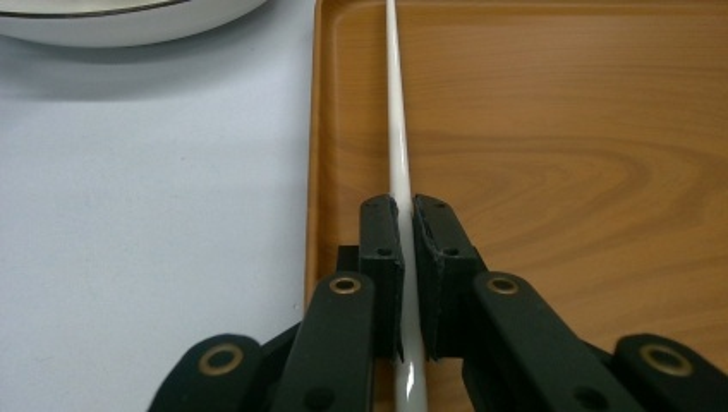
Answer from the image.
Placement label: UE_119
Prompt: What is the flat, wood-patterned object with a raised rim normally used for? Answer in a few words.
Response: Carrying or serving items

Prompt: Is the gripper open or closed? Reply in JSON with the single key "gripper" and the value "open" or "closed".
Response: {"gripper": "closed"}

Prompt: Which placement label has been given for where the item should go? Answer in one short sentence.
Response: The placement label is UE_119.

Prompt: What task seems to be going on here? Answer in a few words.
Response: Handling a thin white stick

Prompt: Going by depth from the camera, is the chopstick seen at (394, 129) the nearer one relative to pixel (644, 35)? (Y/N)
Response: Y

